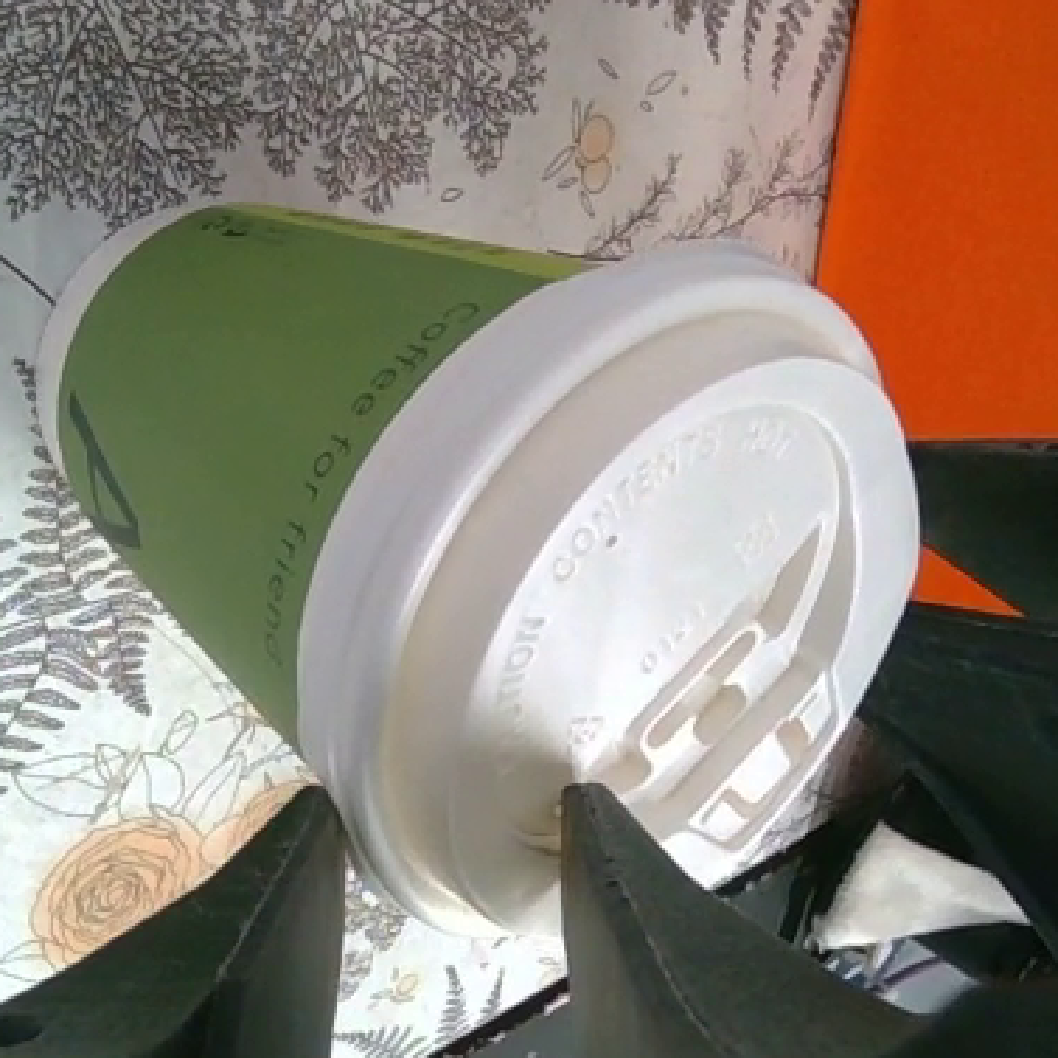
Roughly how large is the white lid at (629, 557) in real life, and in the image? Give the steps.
Actual size ≈ 8.2 cm
Endpoints: (399, 903), (807, 291)
Size in pixels = √((807 − 399)² + (903 − 291)²) = 736 px
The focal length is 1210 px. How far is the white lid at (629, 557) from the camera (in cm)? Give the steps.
Depth = focal length × actual size / size in pixels = 1210 × 8.2 / 736 = 13.5 cm
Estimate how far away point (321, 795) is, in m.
0.136
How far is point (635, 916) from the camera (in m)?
0.097
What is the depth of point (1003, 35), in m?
0.278
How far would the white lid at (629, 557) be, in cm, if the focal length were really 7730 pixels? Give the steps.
Depth = focal length × actual size / size in pixels = 7730 × 8.2 / 736 = 86.1 cm
